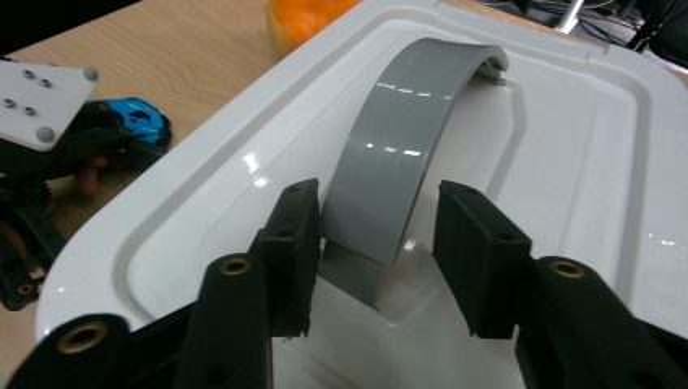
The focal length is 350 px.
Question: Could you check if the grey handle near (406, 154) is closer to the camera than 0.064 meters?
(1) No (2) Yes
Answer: 1

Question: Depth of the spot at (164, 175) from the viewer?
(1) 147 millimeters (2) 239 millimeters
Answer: 1

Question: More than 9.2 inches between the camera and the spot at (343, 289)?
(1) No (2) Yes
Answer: 1

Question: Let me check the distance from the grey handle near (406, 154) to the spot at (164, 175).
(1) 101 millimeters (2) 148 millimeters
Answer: 1

